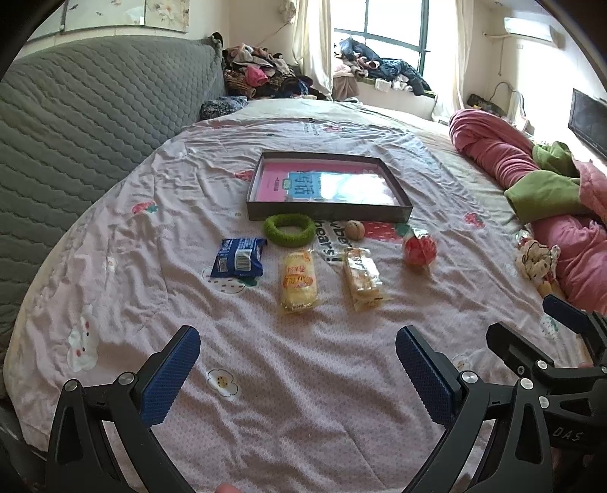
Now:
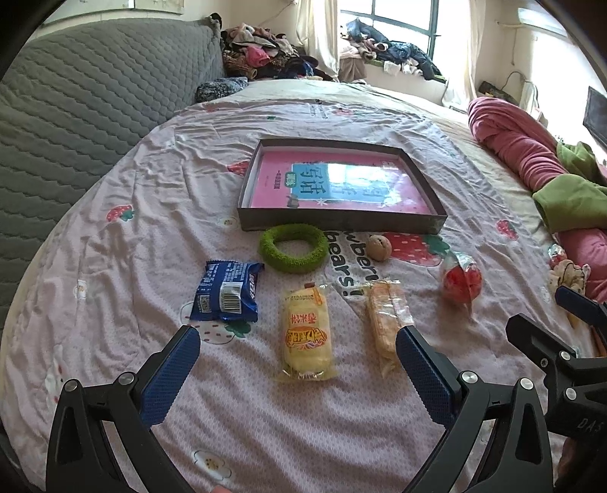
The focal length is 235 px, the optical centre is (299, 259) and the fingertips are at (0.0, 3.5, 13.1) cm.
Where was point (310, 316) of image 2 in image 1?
[301, 267]
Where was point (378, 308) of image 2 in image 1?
[351, 264]
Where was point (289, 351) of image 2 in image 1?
[286, 290]
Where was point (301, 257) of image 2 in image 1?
[295, 234]
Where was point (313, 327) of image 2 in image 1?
[303, 274]
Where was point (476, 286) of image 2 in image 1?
[430, 250]
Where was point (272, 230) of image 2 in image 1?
[273, 217]
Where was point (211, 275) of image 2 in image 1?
[227, 246]
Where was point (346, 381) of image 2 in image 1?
[329, 316]
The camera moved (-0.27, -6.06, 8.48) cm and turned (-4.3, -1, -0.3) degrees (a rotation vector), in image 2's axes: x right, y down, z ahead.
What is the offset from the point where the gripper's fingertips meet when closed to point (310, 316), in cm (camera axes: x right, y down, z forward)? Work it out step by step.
In image 1: (301, 267)
Lens distortion: small
With the camera's turn undone = (301, 267) rotated by (4.3, 1, 0.3) degrees = (305, 249)
Parallax in y = 249 - 316 = -67 px
Pixels from centre = 249 - 259 = -10 px
Depth = (focal length · move down - pixels from centre · move ahead) / parallax = (235 · (-6.06) - (-10) · 8.48) / (-67) = (-1424.1 - (-84.8)) / (-67) = -1339.3 / (-67) = 20.0 cm
Right of the camera = (x - centre x) · depth / focal length = (310 - 299) · 20.0 / 235 = 0.9 cm
Down from the camera = (y - centre y) · depth / focal length = (316 - 259) · 20.0 / 235 = 4.9 cm
From the fingertips = (right, down, depth) - fingertips = (0.9, 4.9, 20.0) - (0.0, 3.5, 13.1) = (0.9, 1.4, 6.9) cm
Between the fingers? no
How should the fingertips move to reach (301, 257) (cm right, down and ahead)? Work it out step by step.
In image 1: (295, 234)
Lens distortion: small
With the camera's turn undone = (295, 234) rotated by (4.3, 1, 0.3) degrees = (299, 216)
Parallax in y = 216 - 257 = -41 px
Pixels from centre = 216 - 259 = -43 px
Depth = (focal length · move down - pixels from centre · move ahead) / parallax = (235 · (-6.06) - (-43) · 8.48) / (-41) = (-1424.1 - (-364.64)) / (-41) = -1059.46 / (-41) = 25.8 cm
Right of the camera = (x - centre x) · depth / focal length = (301 - 299) · 25.8 / 235 = 0.2 cm
Down from the camera = (y - centre y) · depth / focal length = (257 - 259) · 25.8 / 235 = -0.2 cm
From the fingertips = (right, down, depth) - fingertips = (0.2, -0.2, 25.8) - (0.0, 3.5, 13.1) = (0.2, -3.7, 12.7) cm
Between the fingers? no
